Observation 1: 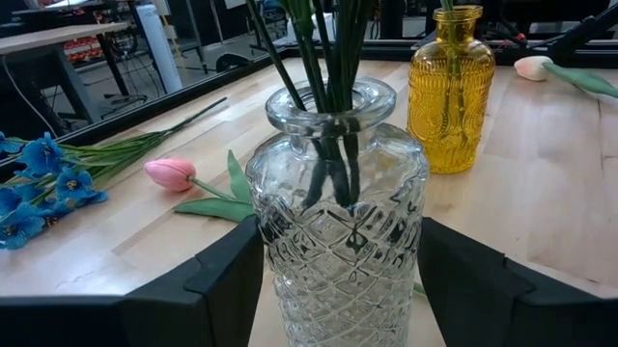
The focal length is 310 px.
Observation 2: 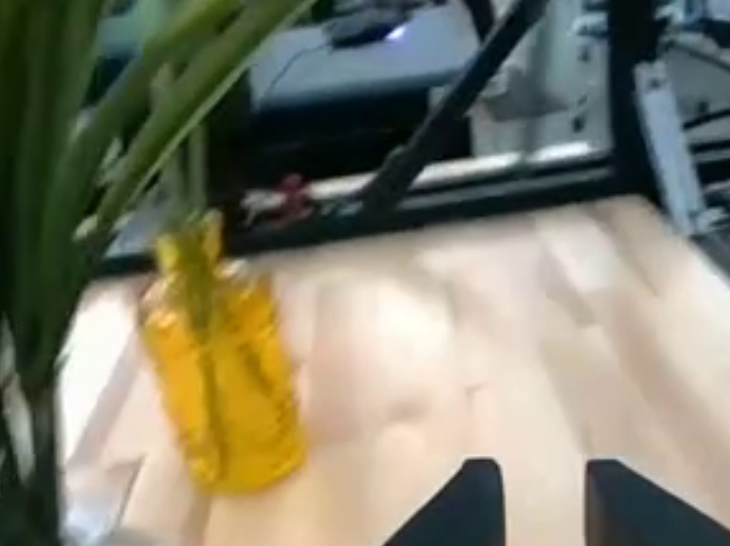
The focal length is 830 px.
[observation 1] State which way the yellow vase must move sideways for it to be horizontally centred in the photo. Left.
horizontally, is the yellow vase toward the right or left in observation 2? Left.
